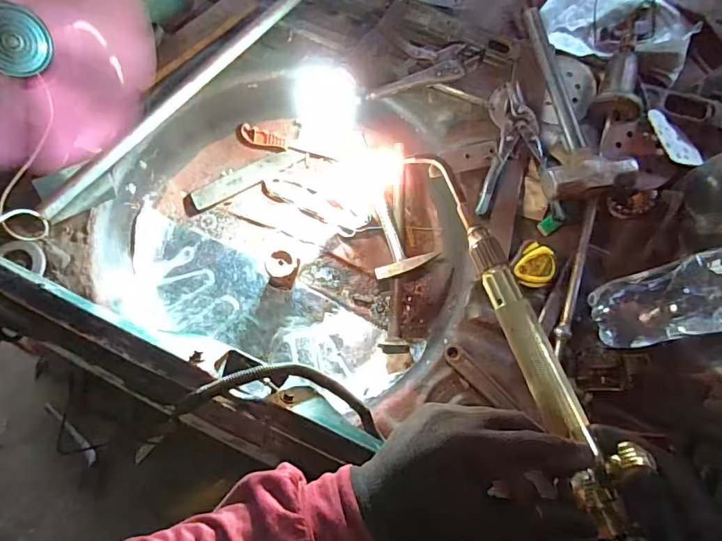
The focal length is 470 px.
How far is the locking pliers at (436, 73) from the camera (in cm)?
81.3
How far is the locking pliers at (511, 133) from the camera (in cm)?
74.1
